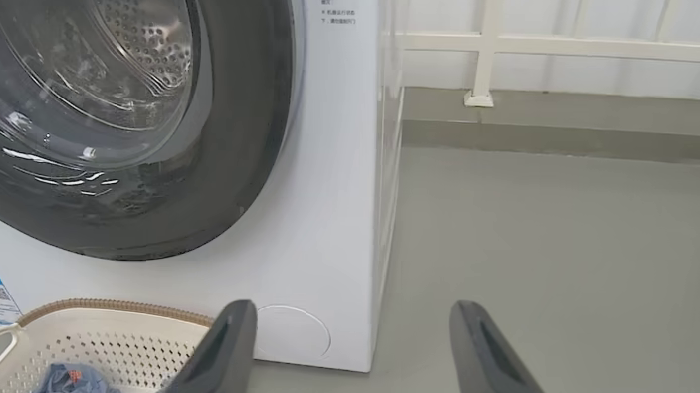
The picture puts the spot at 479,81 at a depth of 1.21 m.
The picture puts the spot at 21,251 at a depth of 0.58 m.
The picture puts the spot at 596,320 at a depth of 0.71 m.
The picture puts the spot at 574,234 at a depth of 0.90 m.
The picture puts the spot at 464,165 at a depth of 1.14 m.
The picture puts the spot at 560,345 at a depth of 0.67 m.
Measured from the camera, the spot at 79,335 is 0.58 m away.
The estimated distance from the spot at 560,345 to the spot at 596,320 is 0.08 m.
